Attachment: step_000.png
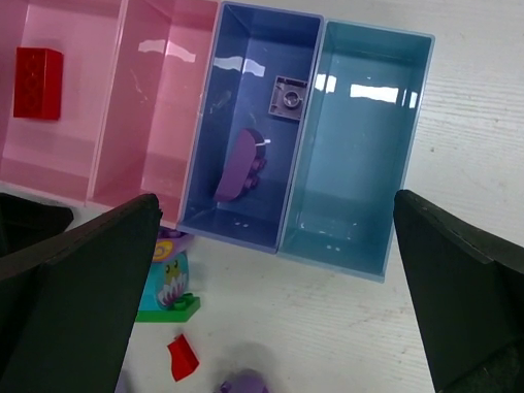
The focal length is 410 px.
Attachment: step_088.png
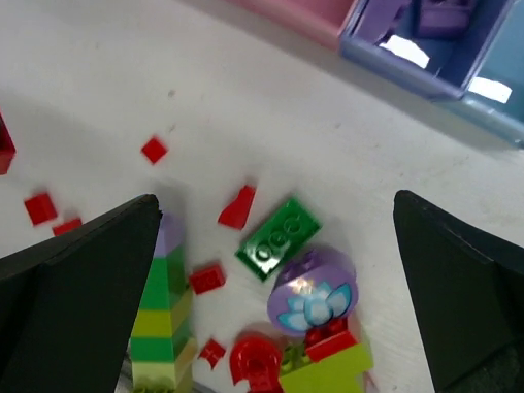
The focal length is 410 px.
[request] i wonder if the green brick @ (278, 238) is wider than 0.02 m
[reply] Yes.
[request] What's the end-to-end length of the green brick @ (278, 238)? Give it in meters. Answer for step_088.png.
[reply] 0.063
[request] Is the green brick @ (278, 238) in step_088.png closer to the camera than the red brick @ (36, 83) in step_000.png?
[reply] Yes.
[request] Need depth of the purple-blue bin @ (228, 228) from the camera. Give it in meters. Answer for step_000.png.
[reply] 0.307
